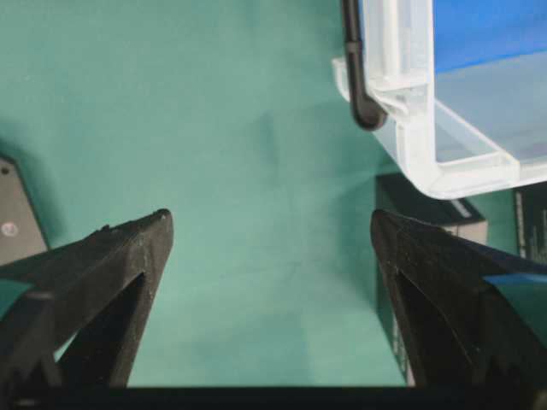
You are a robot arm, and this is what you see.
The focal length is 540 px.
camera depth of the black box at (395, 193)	407 mm
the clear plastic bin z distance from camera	358 mm
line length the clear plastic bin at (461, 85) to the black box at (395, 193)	91 mm
